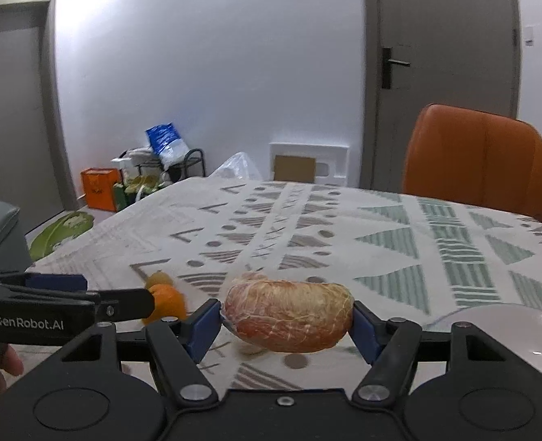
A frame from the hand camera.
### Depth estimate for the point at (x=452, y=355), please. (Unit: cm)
It's about 6.4 cm away.

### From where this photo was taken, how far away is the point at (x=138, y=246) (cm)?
Around 34.8 cm.

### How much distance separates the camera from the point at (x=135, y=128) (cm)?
Looks like 201.5 cm.

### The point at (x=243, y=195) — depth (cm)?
About 48.5 cm.

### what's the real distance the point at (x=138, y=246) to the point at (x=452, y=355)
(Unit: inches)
My estimate is 13.9 in.

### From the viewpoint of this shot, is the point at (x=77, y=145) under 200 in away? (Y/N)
Y

